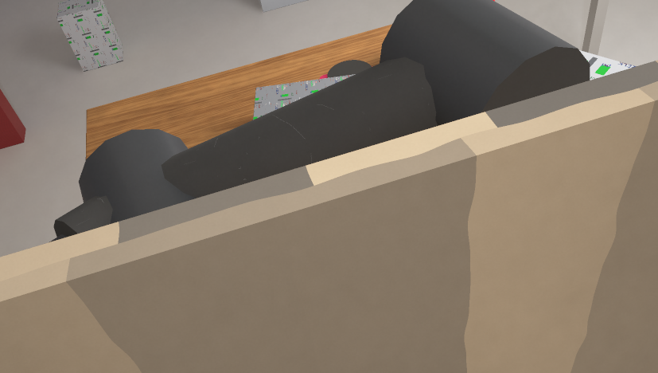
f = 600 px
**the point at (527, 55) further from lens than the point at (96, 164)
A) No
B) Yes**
A

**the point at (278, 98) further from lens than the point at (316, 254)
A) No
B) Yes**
B

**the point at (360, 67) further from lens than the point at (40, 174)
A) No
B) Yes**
A

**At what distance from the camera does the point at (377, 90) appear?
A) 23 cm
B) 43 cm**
B

